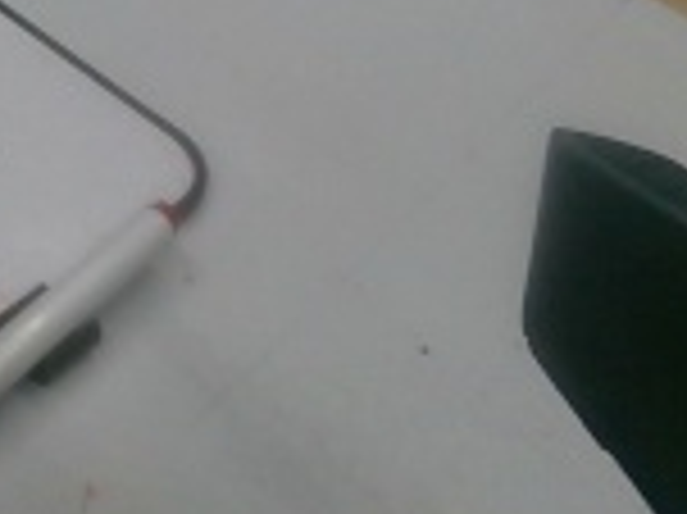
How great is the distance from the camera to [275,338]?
0.773ft

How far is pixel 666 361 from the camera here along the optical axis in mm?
88

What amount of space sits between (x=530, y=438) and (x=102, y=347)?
101 millimetres

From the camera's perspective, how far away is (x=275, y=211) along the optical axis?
0.863 ft

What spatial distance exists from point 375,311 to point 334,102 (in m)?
0.08

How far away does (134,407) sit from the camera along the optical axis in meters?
0.21

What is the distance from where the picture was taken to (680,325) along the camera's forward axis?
0.09m

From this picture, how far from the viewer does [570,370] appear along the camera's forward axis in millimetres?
101

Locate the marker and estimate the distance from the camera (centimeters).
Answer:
(88, 293), 21.3 centimeters

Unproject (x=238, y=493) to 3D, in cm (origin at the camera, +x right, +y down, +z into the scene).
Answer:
(-2.2, 4.8, 20.6)

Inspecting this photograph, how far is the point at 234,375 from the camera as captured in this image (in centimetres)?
22.5

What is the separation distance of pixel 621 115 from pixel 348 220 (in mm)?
125

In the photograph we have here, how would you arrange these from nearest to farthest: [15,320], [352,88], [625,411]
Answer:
[625,411] → [15,320] → [352,88]

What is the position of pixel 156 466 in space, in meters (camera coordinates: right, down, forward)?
(-0.039, 0.043, 0.203)

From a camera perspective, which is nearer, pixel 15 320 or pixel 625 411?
pixel 625 411

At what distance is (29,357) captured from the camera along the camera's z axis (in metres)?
0.20

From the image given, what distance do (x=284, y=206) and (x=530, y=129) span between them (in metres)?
0.10

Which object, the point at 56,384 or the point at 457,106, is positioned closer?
the point at 56,384
